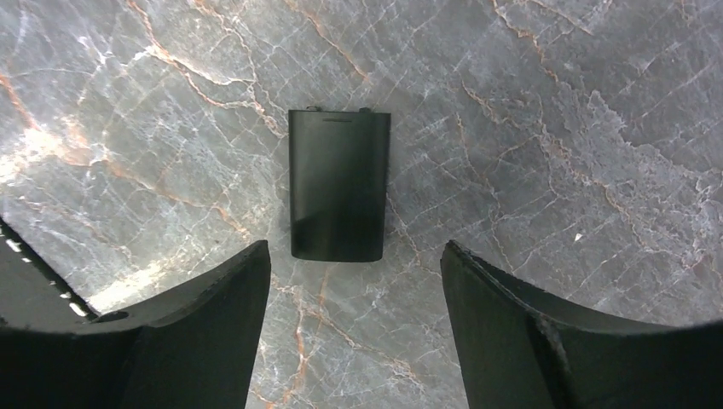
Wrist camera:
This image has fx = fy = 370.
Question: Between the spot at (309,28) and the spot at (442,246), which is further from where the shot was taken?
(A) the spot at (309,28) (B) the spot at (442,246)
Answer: B

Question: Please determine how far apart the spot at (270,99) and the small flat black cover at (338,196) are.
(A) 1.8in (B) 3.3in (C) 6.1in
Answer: A

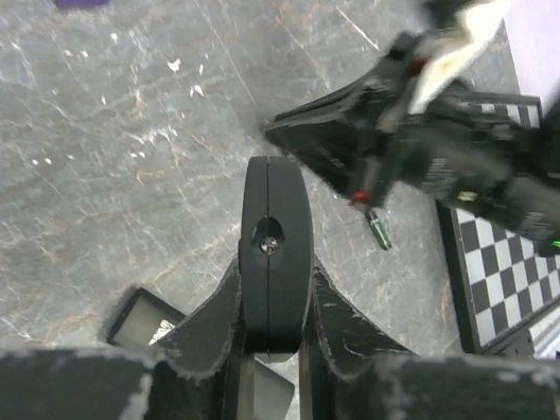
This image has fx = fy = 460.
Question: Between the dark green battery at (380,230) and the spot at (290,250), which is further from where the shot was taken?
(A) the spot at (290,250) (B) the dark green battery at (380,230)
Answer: B

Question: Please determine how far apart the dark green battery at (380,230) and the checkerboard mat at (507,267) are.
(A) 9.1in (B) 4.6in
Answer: A

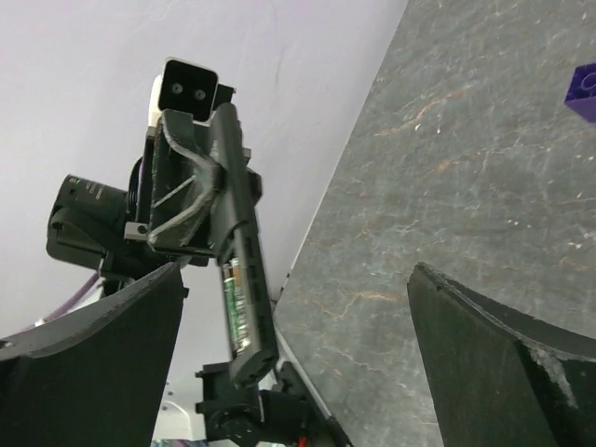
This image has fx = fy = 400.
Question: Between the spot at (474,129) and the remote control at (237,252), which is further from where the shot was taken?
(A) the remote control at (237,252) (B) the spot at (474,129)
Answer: B

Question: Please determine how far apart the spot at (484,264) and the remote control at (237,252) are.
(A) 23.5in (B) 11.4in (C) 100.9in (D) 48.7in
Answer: B

